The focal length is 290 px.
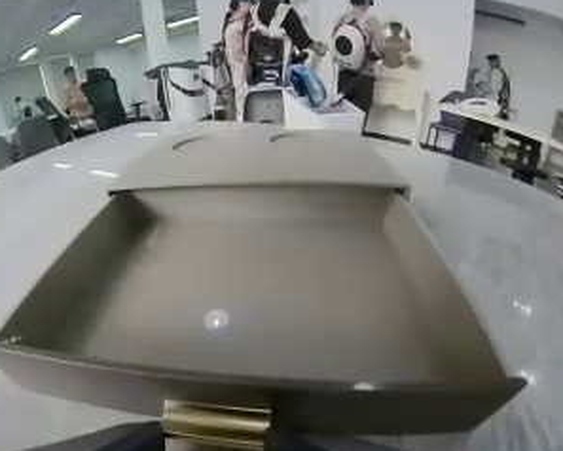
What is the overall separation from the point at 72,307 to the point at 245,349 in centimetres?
10.0

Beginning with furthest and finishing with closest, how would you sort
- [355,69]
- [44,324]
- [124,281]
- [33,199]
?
1. [355,69]
2. [33,199]
3. [124,281]
4. [44,324]

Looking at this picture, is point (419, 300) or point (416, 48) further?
point (416, 48)

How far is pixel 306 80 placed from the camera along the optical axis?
1.365 feet

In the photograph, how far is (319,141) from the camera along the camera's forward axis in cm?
31.6

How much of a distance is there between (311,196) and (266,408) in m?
0.141

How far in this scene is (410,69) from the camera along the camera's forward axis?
124.59 inches

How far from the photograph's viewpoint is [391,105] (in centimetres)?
336.5

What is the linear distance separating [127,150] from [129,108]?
3.535 m

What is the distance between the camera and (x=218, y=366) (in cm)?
11.7

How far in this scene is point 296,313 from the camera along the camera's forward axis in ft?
0.471

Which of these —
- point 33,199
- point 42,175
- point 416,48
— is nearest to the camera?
point 33,199

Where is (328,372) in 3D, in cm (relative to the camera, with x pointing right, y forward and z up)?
(2.4, 12.0, -6.6)

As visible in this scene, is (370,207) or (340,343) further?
(370,207)

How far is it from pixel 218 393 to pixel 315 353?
0.185ft

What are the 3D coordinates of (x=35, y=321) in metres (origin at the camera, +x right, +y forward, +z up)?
(-0.122, 0.102, -0.044)

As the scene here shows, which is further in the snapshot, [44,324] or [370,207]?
[370,207]

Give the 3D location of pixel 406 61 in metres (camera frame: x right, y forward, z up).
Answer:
(1.473, 3.159, 1.898)

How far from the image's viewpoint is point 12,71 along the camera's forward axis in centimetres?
444.5

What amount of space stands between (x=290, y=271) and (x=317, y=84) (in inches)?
13.88

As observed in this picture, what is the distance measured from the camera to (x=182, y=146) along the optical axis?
0.874ft

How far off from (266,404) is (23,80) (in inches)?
316.33

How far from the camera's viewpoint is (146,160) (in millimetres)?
231
